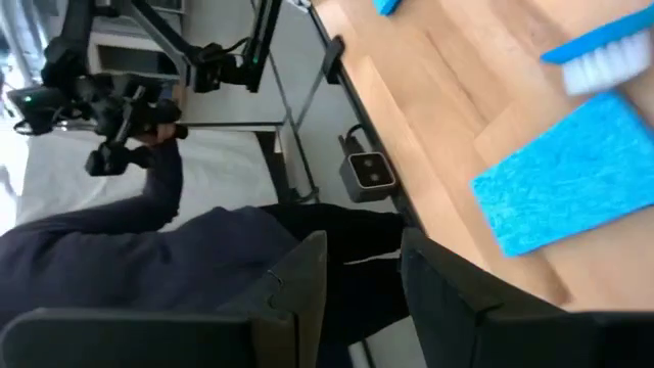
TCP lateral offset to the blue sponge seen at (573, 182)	right by 13.1 centimeters
